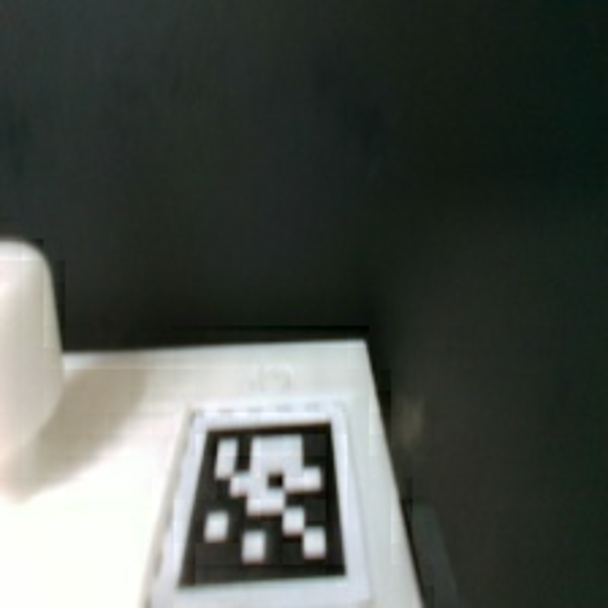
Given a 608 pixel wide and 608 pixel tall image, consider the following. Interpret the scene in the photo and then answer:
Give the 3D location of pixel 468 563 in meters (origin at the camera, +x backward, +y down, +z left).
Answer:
(-0.106, 0.036, -0.039)

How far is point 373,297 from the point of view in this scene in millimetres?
90

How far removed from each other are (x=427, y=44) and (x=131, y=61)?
0.055 metres

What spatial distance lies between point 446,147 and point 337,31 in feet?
0.081

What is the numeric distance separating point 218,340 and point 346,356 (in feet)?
0.091

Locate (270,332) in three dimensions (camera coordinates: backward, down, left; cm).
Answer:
(-9.1, 0.4, 0.8)

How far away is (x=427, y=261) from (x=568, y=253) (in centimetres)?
2.9

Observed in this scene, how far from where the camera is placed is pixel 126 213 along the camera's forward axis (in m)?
0.085

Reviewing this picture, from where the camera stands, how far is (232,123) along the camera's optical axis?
3.23 inches

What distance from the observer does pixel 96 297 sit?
8.9 cm

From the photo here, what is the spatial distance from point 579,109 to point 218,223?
7.1 cm

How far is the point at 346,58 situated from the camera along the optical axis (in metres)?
0.080

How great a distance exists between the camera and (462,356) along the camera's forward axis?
9.4 cm

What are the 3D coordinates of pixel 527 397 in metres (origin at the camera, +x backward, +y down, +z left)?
(-0.096, 0.012, -0.049)

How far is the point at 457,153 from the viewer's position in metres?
0.084

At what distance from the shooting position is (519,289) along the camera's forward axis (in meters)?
0.091

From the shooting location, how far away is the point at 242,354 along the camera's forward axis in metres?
0.084

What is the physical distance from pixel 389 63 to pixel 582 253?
4.7cm
